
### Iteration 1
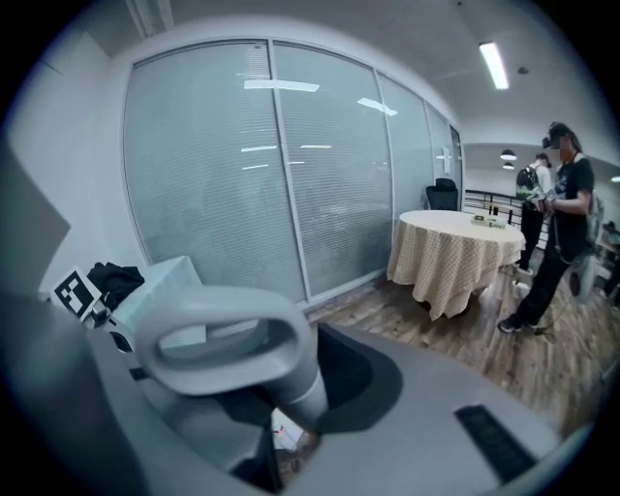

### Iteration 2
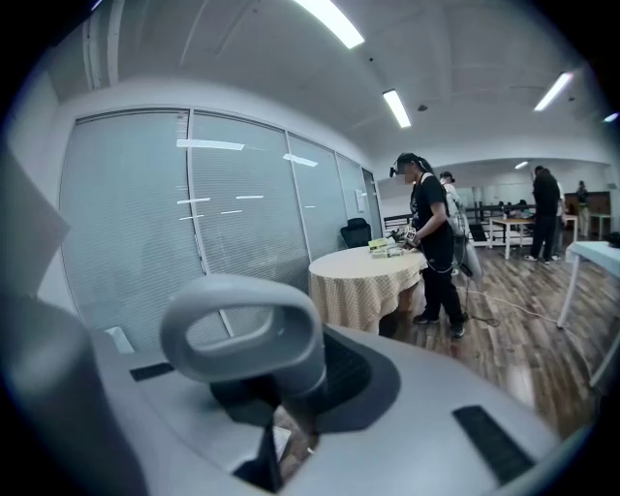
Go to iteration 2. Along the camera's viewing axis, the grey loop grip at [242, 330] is 114.2 cm out.
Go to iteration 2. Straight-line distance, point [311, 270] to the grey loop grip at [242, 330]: 82.6 cm.
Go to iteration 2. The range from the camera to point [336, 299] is 93.6 cm.
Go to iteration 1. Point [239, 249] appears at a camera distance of 93.7 cm.
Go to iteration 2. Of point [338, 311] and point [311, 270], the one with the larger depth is point [311, 270].
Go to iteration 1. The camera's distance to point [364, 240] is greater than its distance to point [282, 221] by 37.6 cm.
